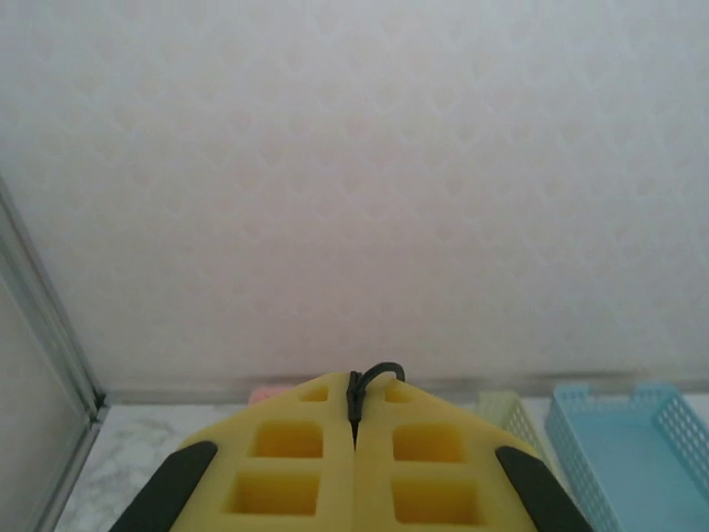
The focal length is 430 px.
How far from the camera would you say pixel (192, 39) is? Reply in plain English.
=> The distance between the lens and pixel (192, 39) is 16.7 inches.
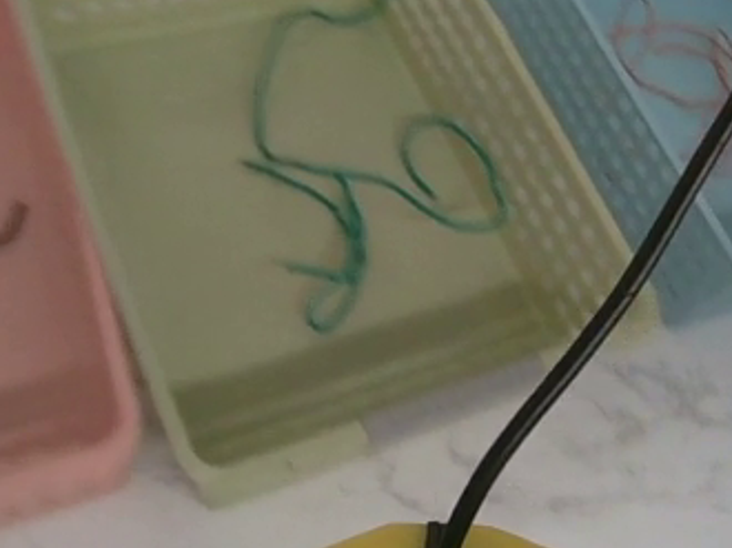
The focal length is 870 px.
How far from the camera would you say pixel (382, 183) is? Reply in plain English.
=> The distance between the lens and pixel (382, 183) is 18.4 inches.
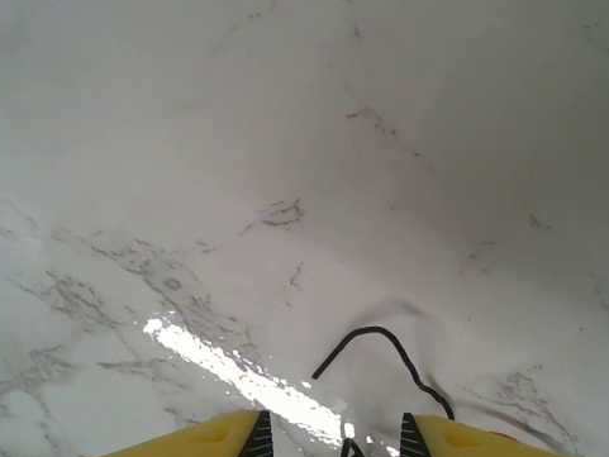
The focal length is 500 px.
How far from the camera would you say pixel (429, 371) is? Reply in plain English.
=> The distance between the lens and pixel (429, 371) is 5.8 inches.
